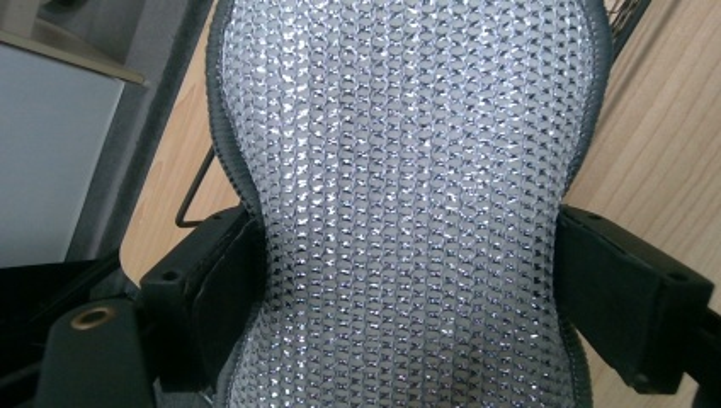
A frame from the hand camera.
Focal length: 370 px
(1) Quick one: depth of the surface at column 453, row 192?
Solution: 8.2 centimetres.
(2) Could you check if the surface at column 80, row 192 is closer to the camera than 170 centimetres?
Solution: Yes.
(3) Q: distance between the surface at column 347, row 113 and the surface at column 500, row 189?
Solution: 3.8 centimetres.
(4) Camera-to-surface at column 182, row 58 range?
Solution: 113.8 centimetres.
(5) Is the distance from the camera to the surface at column 70, row 101 greater than the distance to the surface at column 313, row 21?
Solution: Yes.
(6) I want to know how far the surface at column 347, row 113 is from the camera.
Solution: 8.0 centimetres.
(7) camera to the surface at column 500, row 189 distance pls
Solution: 8.2 centimetres.
(8) What's the as-the-crow-flies distance from the surface at column 313, row 21 to the surface at column 453, row 192?
Solution: 4.8 centimetres.
